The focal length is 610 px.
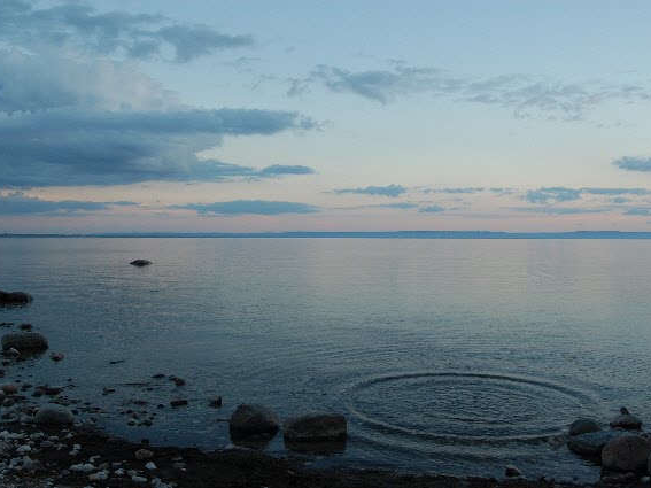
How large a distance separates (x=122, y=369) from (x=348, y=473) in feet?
57.6

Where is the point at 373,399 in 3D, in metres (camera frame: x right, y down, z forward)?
(2.07, 6.65, 26.14)

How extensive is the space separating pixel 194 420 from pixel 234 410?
1.59 metres

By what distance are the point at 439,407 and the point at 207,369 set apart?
12676 mm

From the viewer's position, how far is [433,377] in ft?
97.3

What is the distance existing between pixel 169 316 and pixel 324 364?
2270 cm

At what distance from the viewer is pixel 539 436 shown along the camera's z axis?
21.6 metres

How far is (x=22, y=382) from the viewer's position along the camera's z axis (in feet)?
92.2

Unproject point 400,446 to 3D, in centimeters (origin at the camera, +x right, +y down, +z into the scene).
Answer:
(253, 687, 2072)

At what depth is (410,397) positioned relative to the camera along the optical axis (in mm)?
26208

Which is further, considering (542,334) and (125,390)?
(542,334)

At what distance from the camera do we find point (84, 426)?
2172cm

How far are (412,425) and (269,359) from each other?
12.7 m

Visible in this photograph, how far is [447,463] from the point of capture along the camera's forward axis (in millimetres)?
19302

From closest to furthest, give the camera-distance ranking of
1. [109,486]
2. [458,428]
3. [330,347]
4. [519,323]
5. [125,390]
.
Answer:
[109,486] → [458,428] → [125,390] → [330,347] → [519,323]

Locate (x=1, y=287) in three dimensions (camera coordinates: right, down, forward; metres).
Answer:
(-39.66, 5.36, 74.67)

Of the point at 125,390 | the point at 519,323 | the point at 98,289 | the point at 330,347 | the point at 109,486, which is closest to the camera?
the point at 109,486

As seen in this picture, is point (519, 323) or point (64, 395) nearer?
point (64, 395)

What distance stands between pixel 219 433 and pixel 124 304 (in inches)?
1604

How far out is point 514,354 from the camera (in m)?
35.5

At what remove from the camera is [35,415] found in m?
22.5

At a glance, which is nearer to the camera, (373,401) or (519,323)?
(373,401)

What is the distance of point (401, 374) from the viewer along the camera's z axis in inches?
1184
